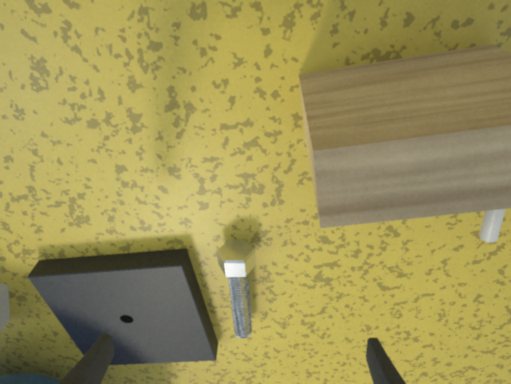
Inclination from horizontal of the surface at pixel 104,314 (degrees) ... 0
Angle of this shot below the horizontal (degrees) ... 55
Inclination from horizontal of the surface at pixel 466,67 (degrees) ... 90
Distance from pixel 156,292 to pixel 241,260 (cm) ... 5.1
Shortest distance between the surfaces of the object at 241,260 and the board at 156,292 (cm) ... 1.5
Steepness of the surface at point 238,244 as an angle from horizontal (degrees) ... 90
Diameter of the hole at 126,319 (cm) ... 0.7
